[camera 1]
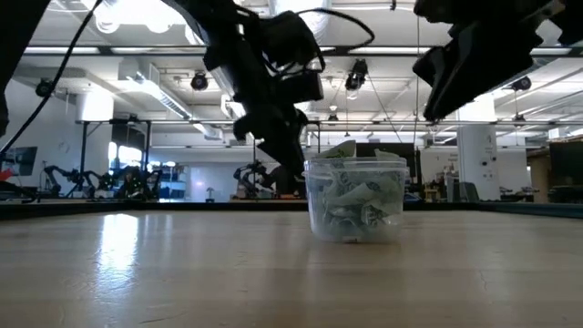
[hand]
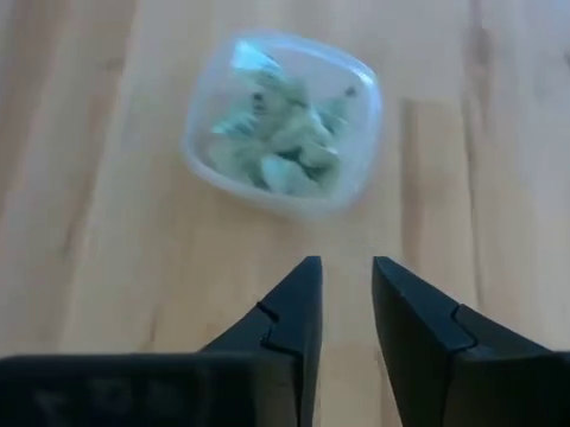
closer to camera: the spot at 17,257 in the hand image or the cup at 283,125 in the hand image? the cup at 283,125 in the hand image
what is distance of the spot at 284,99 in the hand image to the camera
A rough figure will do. 181 millimeters
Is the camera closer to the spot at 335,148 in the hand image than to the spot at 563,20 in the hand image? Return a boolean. true
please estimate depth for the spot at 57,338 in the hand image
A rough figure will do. 205 millimeters
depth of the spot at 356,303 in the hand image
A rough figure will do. 211 millimeters
